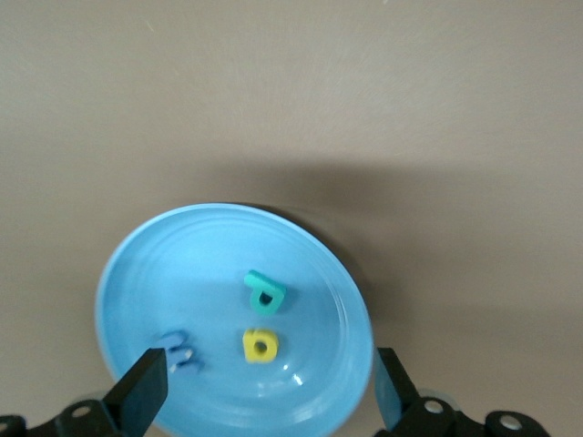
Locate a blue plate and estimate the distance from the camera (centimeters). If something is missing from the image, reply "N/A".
(138, 274), 26 cm
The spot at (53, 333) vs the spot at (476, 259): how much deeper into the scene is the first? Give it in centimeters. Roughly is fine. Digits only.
6
